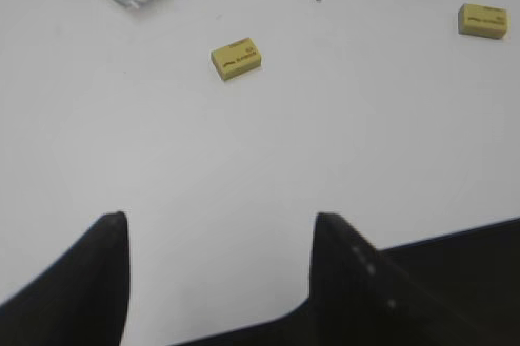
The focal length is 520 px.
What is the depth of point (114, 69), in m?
0.380
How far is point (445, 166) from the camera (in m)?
0.351
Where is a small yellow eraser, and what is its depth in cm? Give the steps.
Location: (477, 20)
Edge pixels: (481, 36), (485, 6)
Span in the image = √((485 - 481)² + (36 - 6)²) = 30 px
Actual span ≈ 2.4 cm
Distance from the camera = focal length × actual span / span in the image = 520 × 2.4 / 30 = 41.6 cm
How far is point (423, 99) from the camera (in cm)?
37.4
